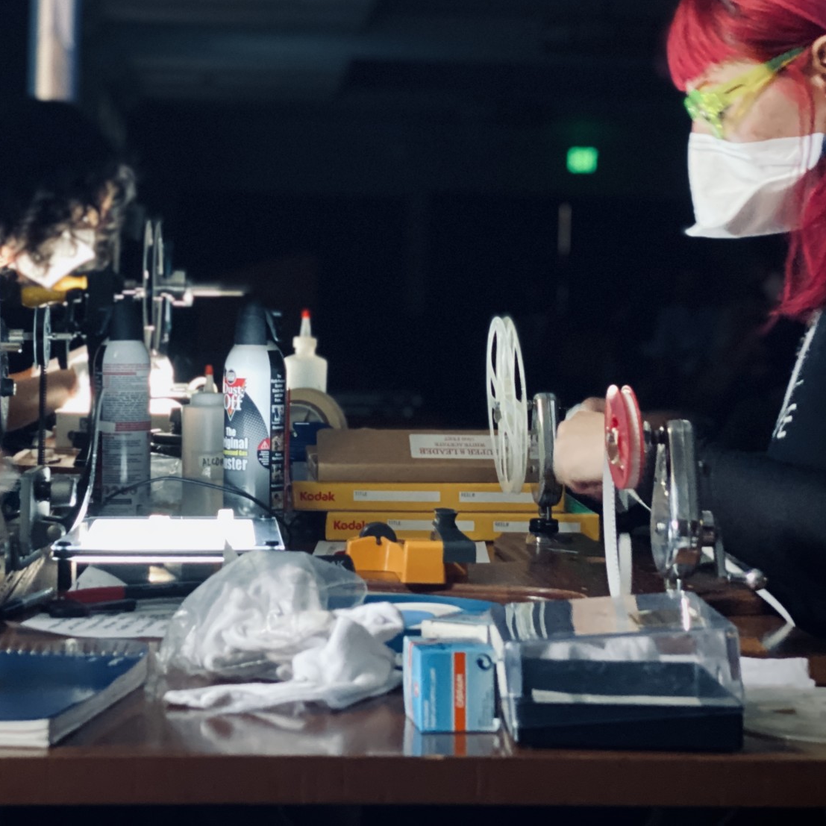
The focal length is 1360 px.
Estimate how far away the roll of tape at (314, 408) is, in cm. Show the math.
Endpoints: (289, 404), (344, 412)
Physical span ≈ 9.5 cm
Apparent span = sqrt((344 - 289)^2 + (412 - 404)^2) = 56 px
Depth = focal length * physical span / apparent span = 1360 * 9.5 / 56 = 230.7 cm
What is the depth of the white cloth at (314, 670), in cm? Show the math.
Endpoints: (166, 703), (402, 617)
Physical span ≈ 19.5 cm
Apparent span = sqrt((402 - 166)^2 + (703 - 617)^2) = 251 px
Depth = focal length * physical span / apparent span = 1360 * 19.5 / 251 = 105.7 cm
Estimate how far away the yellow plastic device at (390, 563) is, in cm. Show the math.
Endpoints: (346, 552), (443, 559)
Physical span ≈ 10.4 cm
Apparent span = sqrt((443 - 346)^2 + (559 - 552)^2) = 97 px
Depth = focal length * physical span / apparent span = 1360 * 10.4 / 97 = 145.8 cm
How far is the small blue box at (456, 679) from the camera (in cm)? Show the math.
Endpoints: (403, 685), (495, 685)
Physical span ≈ 6.7 cm
Apparent span = 495 - 403 = 92 px
Depth = focal length * physical span / apparent span = 1360 * 6.7 / 92 = 99.0 cm
